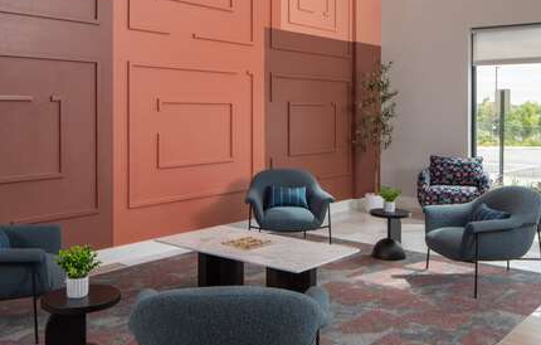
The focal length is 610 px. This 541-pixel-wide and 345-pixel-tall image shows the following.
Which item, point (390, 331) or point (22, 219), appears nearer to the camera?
point (390, 331)

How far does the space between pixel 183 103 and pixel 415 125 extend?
389 cm

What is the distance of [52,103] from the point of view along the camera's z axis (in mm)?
5148

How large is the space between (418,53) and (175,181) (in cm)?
432

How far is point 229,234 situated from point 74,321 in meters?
1.77

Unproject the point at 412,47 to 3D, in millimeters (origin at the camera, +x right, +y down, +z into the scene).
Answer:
(2050, -1812, 8759)

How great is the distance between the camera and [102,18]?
5465 millimetres

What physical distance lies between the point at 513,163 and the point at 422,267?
3309mm

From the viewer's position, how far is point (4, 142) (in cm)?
486

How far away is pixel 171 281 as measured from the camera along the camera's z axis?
5.16 m

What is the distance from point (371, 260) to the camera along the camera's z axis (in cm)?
588

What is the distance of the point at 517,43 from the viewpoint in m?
7.89

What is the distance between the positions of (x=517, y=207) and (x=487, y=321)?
4.10 ft

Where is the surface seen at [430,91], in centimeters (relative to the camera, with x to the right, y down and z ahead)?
(228, -115, 859)

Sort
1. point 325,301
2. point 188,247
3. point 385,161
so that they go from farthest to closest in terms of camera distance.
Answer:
point 385,161, point 188,247, point 325,301

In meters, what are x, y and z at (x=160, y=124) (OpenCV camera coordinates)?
(-1.09, -0.48, 6.08)

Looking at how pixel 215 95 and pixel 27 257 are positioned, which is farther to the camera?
pixel 215 95

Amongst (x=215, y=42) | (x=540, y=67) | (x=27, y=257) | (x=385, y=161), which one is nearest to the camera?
(x=27, y=257)

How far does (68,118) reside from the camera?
207 inches

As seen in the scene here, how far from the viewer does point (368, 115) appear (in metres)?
8.74

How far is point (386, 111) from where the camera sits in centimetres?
869

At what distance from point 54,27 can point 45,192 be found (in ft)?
4.51

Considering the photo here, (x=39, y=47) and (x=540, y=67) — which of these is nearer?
(x=39, y=47)
